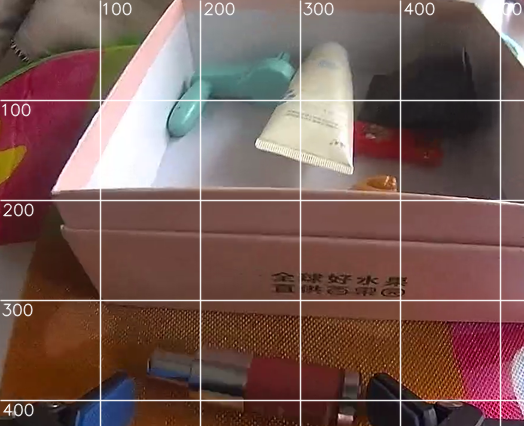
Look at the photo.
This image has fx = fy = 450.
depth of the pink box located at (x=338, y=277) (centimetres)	15
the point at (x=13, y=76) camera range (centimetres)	34
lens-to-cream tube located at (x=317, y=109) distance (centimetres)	22
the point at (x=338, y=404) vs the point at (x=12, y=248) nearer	point at (x=338, y=404)
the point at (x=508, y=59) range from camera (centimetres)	20
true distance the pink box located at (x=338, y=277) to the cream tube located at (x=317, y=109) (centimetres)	10
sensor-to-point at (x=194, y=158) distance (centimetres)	25
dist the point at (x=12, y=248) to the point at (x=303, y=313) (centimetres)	16
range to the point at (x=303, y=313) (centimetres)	17
